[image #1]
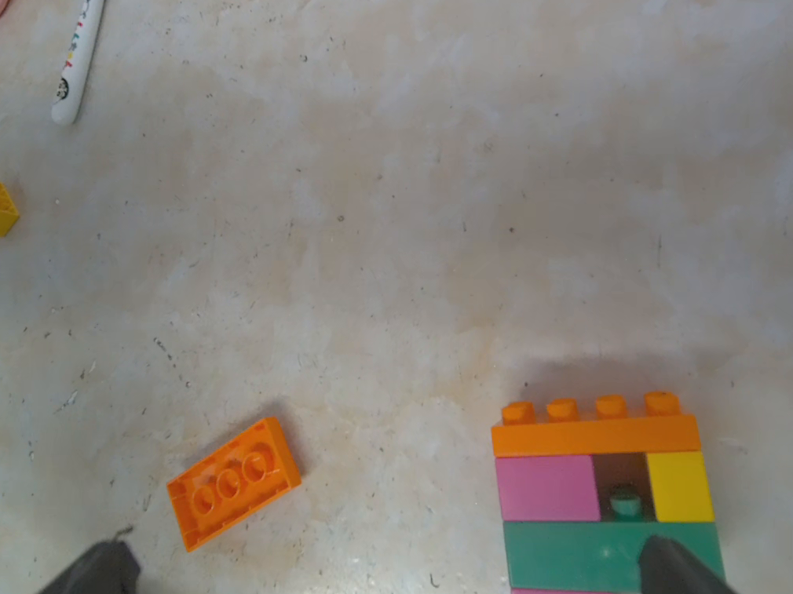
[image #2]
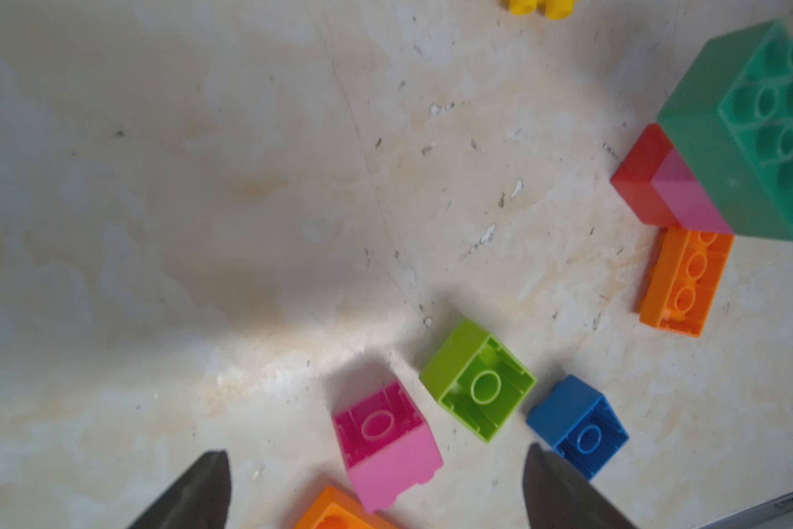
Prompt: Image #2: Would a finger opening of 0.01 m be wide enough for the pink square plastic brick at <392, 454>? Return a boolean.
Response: false

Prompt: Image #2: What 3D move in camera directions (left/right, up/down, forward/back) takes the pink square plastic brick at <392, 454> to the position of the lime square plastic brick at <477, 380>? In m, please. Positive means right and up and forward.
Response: (+0.036, +0.017, +0.022)

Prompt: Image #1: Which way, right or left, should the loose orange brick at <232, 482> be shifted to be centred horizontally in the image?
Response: right

